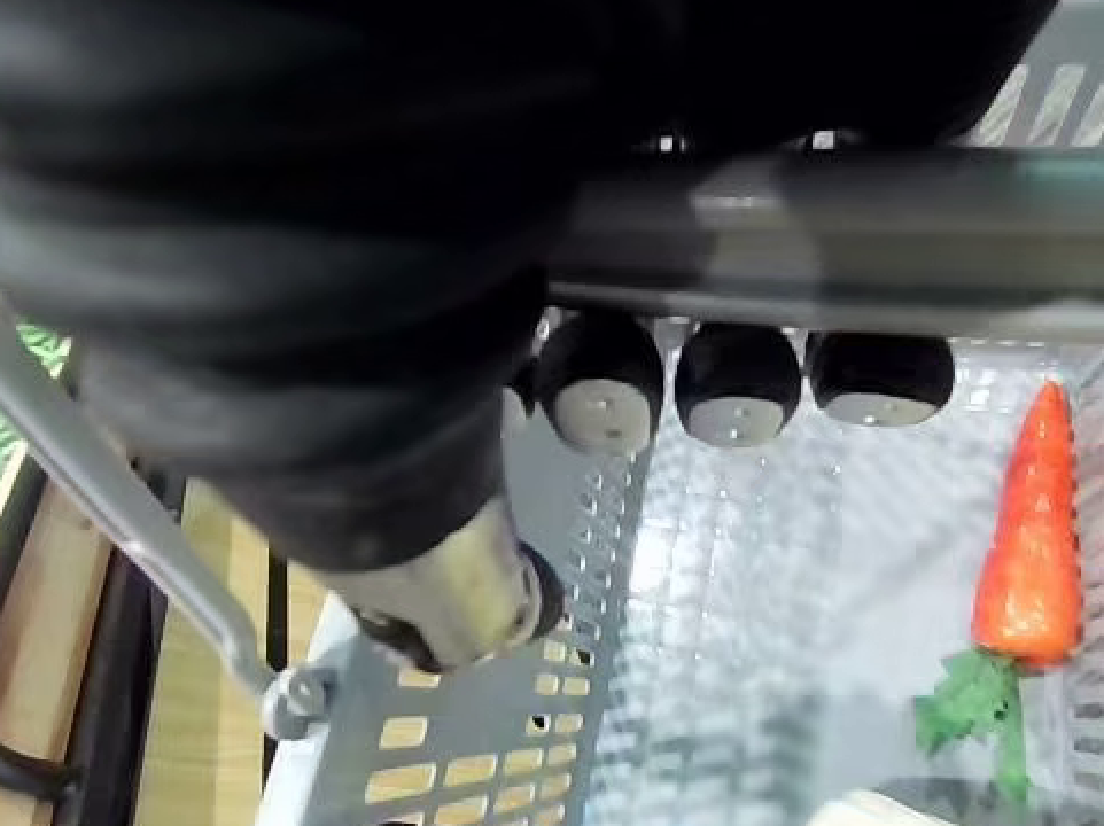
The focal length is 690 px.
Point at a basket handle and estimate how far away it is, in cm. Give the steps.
Position in the image: (990, 230)
Edges: (951, 335), (957, 147)
Size in the image = √((957 − 951)² + (335 − 147)²) = 188 px
Real size ≈ 2.0 cm
Distance = focal length × real size / size in the image = 690 × 2.0 / 188 = 7.3 cm
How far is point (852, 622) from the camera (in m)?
0.34
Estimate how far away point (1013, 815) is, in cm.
29.2
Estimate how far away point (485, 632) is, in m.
0.10
